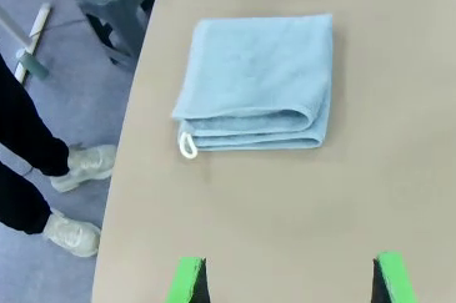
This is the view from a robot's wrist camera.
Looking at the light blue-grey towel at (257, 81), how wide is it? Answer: Roughly 17.7 centimetres.
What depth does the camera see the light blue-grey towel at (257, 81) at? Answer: Close to 52.9 centimetres.
